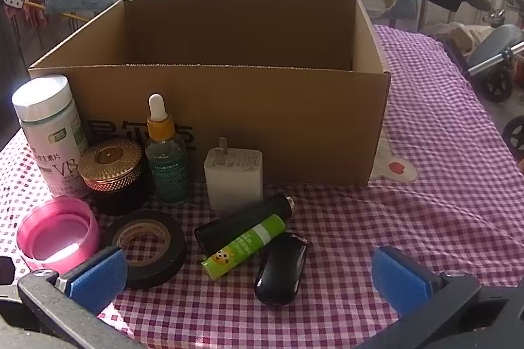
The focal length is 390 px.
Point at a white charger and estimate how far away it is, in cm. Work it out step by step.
Location: (233, 180)
Endpoints: (205, 176), (262, 175)
Apparent size = sqrt((262 - 205)^2 + (176 - 175)^2) = 57 px
True size: about 4.2 cm
Distance = focal length * true size / apparent size = 390 * 4.2 / 57 = 28.7 cm
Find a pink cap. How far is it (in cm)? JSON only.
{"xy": [58, 234], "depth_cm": 28.2}
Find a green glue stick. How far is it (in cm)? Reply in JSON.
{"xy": [244, 245], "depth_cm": 25.7}
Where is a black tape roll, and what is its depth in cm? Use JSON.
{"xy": [146, 247], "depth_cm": 27.2}
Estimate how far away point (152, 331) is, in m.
0.223
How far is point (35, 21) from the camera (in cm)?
169.2
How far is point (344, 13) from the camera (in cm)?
42.2
